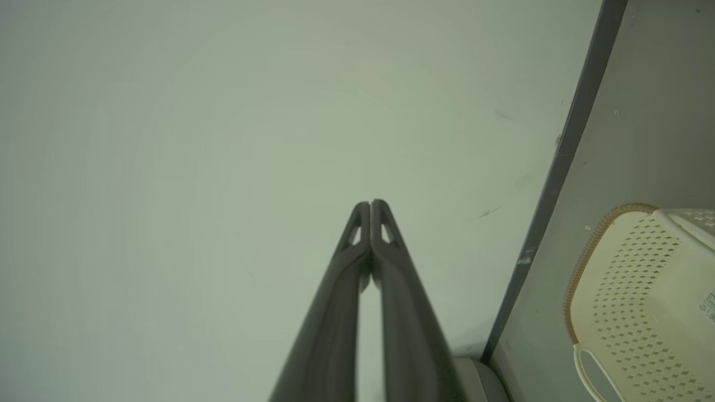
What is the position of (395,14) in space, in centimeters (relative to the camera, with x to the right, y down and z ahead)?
(6.0, -28.7, 42.4)

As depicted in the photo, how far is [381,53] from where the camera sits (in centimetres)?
45.7

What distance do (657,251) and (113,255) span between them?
105.6cm

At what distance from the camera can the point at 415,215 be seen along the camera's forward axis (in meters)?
0.675

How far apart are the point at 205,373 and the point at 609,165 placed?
138.9cm

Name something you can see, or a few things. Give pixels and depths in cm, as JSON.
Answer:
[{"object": "basket", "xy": [642, 290], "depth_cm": 42.7}]

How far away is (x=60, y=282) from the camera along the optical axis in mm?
678

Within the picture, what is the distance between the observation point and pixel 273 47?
1.440 ft

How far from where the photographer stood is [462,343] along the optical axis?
107.4 centimetres

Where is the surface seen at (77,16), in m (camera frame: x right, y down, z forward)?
(-0.414, -0.271, 0.379)

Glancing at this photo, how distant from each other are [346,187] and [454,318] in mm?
669

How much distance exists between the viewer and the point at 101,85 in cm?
43.8

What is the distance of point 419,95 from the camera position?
502 mm

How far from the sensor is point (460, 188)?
0.632 meters

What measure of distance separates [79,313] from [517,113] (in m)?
1.237

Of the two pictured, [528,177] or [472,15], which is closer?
[472,15]

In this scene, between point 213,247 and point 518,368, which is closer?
point 213,247

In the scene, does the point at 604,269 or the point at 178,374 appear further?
the point at 178,374
